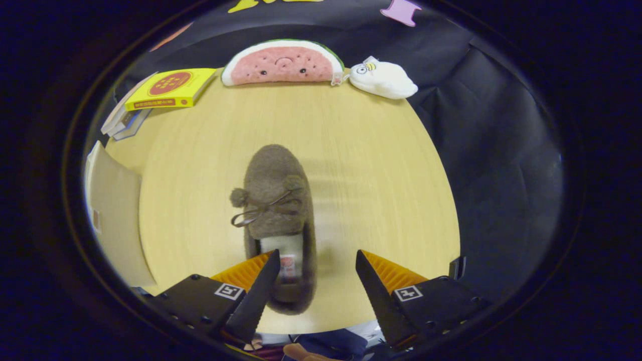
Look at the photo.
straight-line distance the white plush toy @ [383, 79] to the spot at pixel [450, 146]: 561 millimeters
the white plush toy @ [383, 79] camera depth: 299 millimeters
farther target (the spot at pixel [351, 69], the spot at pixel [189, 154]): the spot at pixel [351, 69]
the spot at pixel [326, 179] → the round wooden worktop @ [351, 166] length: 54 millimeters
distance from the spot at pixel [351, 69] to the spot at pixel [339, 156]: 308 millimeters
